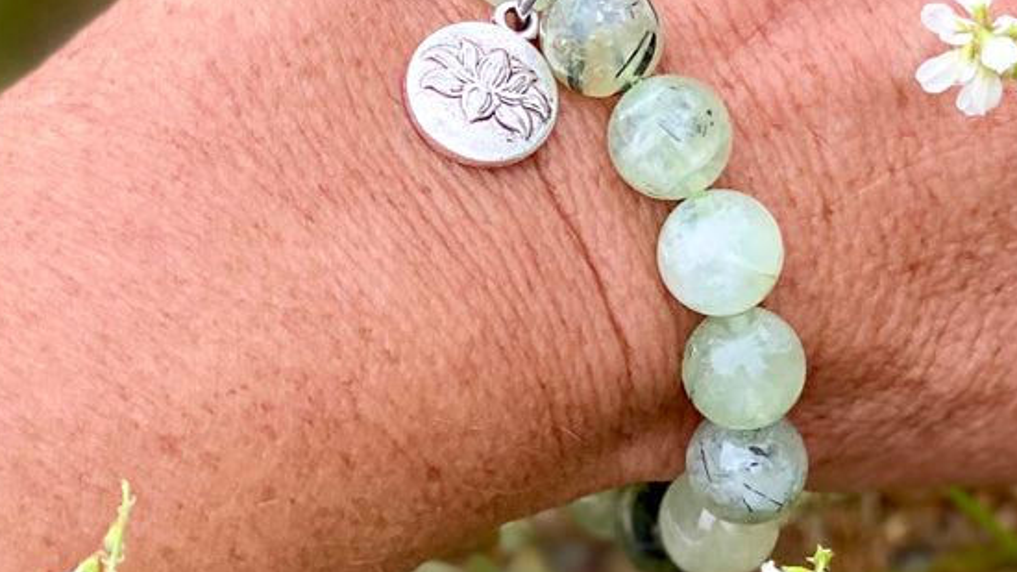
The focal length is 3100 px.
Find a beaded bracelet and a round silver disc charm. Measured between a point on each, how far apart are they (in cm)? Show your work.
Beaded bracelet: pixel (640, 141), depth ≈ 26.8 cm
Round silver disc charm: pixel (481, 93), depth ≈ 27.0 cm
Offset in the image plane ≈ 1.5 cm
Depth offset = 27.0 − 26.8 = 0.2 cm
Straight-line distance = √(offset in the image plane² + depth offset²) = √(1.5² + 0.2²) = 1.5 cm
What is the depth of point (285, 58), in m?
0.272
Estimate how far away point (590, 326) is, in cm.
27.3
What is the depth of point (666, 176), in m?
0.269
